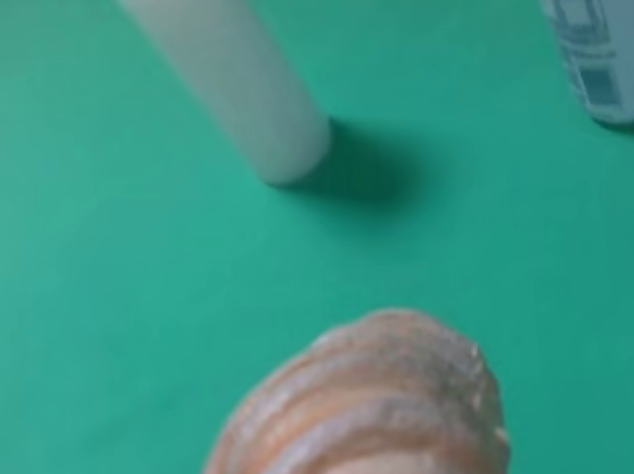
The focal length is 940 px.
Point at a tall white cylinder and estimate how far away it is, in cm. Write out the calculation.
Location: (199, 21)
Edges: (190, 89), (266, 28)
Size in pixels = sqrt((266 - 190)**2 + (89 - 28)**2) = 97 px
Actual size ~ 4.8 cm
Distance from the camera = focal length * actual size / size in pixels = 940 * 4.8 / 97 = 46.5 cm
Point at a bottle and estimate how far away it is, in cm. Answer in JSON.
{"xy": [617, 25], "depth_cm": 39.9}
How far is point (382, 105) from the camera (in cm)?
52.9
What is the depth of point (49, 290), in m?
0.577
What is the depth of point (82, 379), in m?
0.520
